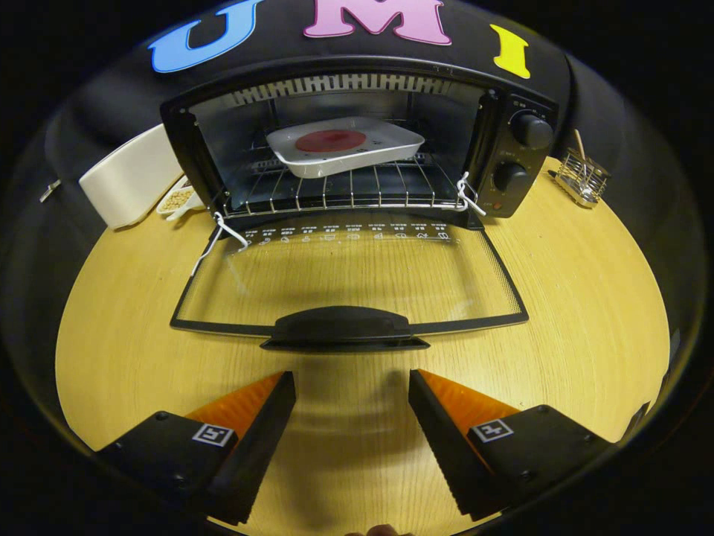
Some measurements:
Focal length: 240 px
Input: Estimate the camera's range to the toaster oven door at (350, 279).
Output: Around 21.6cm
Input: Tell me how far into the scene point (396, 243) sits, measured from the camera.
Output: Around 24.1cm
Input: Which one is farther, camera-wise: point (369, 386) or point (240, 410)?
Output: Point (369, 386)
